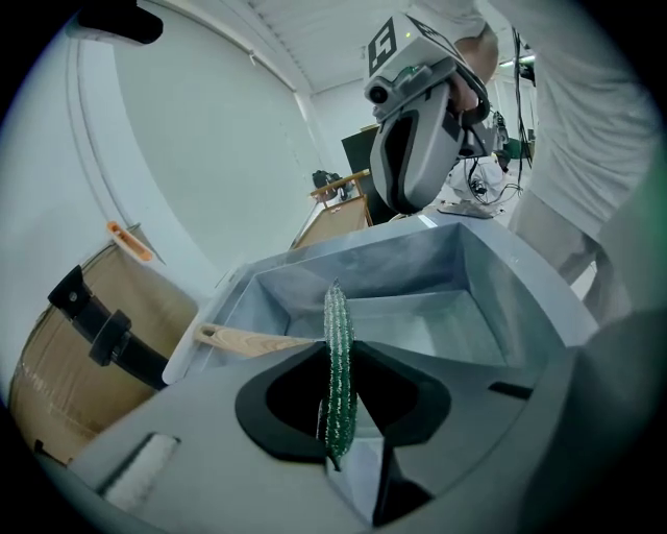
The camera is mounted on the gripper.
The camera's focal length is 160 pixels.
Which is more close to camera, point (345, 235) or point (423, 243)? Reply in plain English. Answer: Point (423, 243) is nearer the lens.
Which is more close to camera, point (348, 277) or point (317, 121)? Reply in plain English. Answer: Point (348, 277) is nearer the lens.
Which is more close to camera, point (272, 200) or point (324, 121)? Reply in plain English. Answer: Point (272, 200) is nearer the lens.
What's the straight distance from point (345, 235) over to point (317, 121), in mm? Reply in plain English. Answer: My estimate is 3657 mm.
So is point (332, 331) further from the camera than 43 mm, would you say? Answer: yes
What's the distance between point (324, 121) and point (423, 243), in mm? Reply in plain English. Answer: About 3697 mm.
